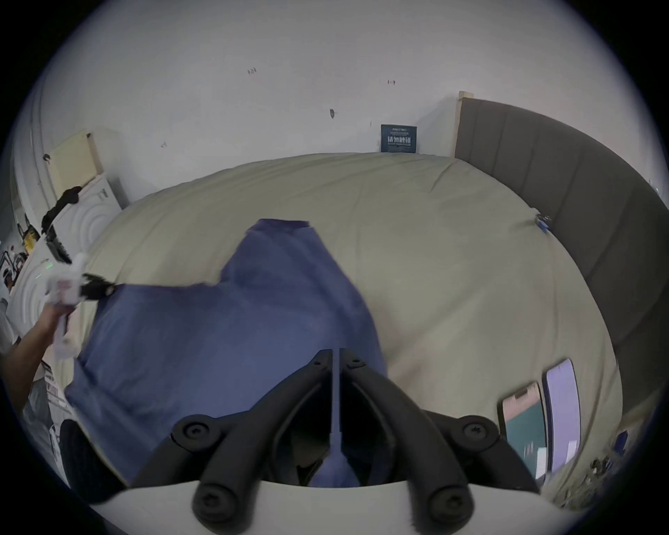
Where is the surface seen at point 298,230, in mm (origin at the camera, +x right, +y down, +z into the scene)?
(-61, -63, 328)

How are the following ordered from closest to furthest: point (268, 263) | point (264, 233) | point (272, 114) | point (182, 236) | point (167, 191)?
1. point (268, 263)
2. point (264, 233)
3. point (182, 236)
4. point (272, 114)
5. point (167, 191)

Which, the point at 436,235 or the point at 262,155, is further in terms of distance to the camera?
the point at 262,155

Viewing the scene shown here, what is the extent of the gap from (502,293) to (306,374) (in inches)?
12.08

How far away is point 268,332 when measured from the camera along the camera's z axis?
22.1cm

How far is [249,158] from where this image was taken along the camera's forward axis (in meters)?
0.848

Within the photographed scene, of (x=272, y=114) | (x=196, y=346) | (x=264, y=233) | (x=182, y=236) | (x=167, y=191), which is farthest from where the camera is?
(x=167, y=191)

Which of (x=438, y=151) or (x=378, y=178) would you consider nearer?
(x=378, y=178)

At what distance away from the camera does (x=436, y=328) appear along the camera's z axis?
21.6 cm

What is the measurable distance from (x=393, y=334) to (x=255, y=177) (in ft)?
2.177

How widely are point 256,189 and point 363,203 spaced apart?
0.336 metres

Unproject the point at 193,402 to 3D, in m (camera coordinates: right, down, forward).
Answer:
(-0.171, 0.164, 0.162)

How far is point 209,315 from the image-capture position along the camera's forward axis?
0.235 meters

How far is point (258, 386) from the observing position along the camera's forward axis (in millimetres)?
182

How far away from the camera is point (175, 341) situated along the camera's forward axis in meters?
0.210

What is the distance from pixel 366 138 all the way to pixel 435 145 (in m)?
0.351

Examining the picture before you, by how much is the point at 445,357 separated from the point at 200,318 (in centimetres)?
32.2

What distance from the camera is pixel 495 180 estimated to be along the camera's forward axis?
1.487 ft

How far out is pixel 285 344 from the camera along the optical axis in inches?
8.31

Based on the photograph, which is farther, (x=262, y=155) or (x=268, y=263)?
(x=262, y=155)

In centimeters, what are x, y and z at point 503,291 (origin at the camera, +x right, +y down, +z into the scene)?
(26.0, 3.6, 23.0)

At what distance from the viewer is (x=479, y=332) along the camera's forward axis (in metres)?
0.202

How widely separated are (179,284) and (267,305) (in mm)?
211
